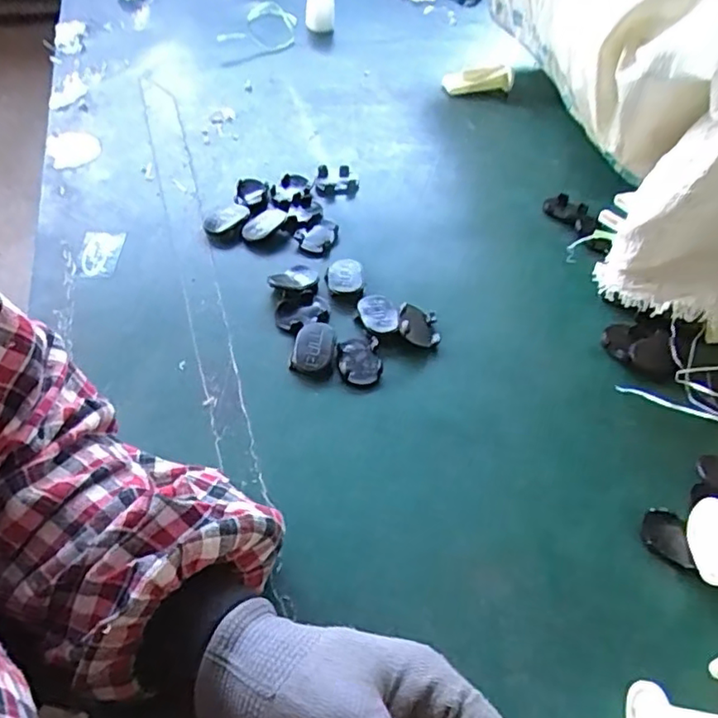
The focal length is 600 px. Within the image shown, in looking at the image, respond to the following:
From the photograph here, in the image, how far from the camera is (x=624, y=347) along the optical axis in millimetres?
450

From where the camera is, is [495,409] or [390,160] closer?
[495,409]

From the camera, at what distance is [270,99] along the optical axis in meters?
0.688

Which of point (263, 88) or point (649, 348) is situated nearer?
point (649, 348)

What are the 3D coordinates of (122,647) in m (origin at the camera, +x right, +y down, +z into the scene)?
(-0.100, 0.121, 0.252)

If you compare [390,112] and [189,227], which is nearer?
[189,227]

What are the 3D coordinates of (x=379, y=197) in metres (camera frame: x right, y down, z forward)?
(0.020, -0.160, 0.590)

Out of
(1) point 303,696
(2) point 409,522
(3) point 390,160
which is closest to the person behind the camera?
(1) point 303,696

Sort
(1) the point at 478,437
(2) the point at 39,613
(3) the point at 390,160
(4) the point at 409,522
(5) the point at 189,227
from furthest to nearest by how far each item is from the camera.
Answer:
(3) the point at 390,160, (5) the point at 189,227, (1) the point at 478,437, (4) the point at 409,522, (2) the point at 39,613

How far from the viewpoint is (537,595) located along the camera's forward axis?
1.104 feet

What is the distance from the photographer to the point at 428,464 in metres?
0.390

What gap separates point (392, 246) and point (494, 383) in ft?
0.601

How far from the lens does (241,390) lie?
0.422 meters

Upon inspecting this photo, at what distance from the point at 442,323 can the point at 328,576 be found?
223mm

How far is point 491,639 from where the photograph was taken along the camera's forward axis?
32.1 centimetres

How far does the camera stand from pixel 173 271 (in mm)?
493

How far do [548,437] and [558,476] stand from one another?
0.030 metres

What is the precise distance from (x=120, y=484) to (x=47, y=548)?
4.3 centimetres

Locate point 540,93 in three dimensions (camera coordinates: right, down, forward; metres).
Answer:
(0.229, -0.335, 0.753)

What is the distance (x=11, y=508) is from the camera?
11.06 inches

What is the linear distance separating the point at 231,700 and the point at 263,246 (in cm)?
37.4

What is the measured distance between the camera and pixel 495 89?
2.496 ft

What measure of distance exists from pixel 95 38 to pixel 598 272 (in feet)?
2.455
